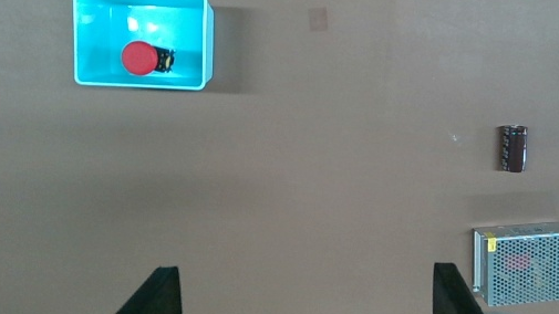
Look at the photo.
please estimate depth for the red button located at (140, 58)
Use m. Approx. 0.475 m.
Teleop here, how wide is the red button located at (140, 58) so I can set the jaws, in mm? Approx. 38 mm.
